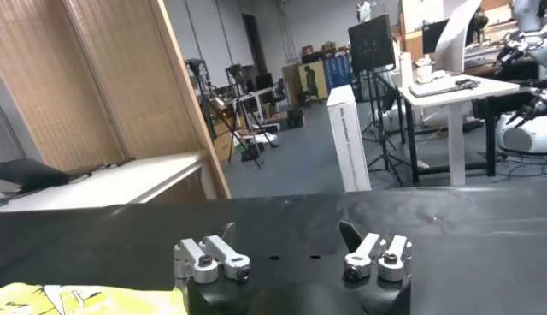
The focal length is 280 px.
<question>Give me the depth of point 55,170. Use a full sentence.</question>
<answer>The camera sees point 55,170 at a depth of 1.42 metres.</answer>
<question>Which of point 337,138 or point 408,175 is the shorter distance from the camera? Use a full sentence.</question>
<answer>Of point 337,138 and point 408,175, the one in front from the camera's view is point 337,138.</answer>
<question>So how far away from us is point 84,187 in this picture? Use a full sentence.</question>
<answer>Relative to the camera, point 84,187 sits at a depth of 1.29 metres.</answer>
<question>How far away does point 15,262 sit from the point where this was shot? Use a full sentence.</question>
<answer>The distance from the camera to point 15,262 is 0.67 metres.</answer>
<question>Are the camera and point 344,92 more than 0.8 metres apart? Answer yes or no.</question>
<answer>yes</answer>
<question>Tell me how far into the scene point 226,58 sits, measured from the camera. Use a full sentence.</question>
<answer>The photo places point 226,58 at a depth of 6.38 metres.</answer>
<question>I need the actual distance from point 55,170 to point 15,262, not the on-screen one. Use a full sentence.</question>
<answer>The real-world distance between point 55,170 and point 15,262 is approximately 0.92 metres.</answer>
